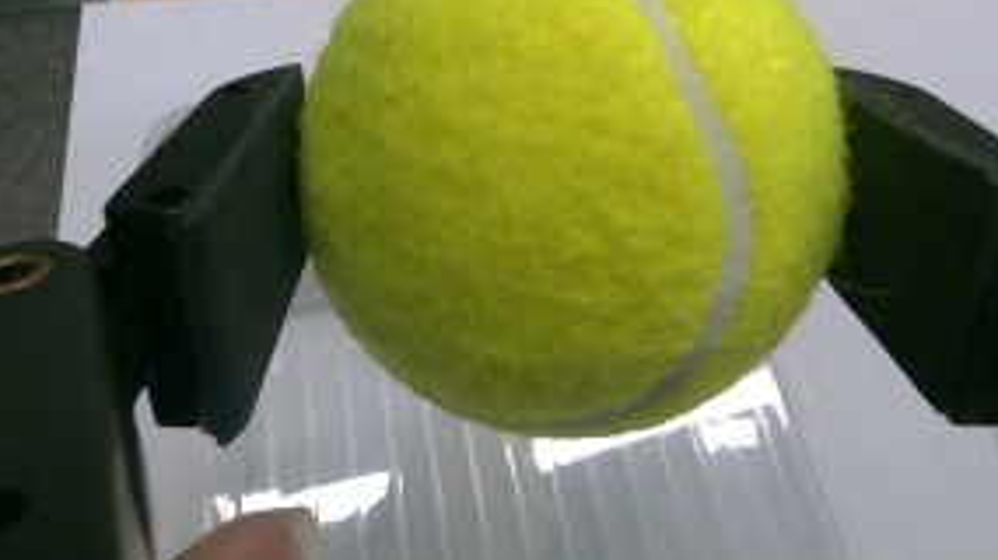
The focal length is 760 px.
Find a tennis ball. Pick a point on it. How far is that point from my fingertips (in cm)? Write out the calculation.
Where the fingertips would meet: pixel (544, 152), depth ≈ 10.8 cm
Tennis ball: pixel (576, 145), depth ≈ 7.7 cm
Forward = object depth − fingertip depth = 7.7 − 10.8 = -3.1 cm
Right of the fingertips ≈ 0.2 cm
Down from the fingertips ≈ 0.1 cm
Total distance = √(forward² + right² + down²) = √((-3.1)² + 0.2² + 0.1²) = 3.1 cm
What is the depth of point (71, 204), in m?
0.23
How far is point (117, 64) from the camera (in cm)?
26.7
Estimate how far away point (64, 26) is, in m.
1.15
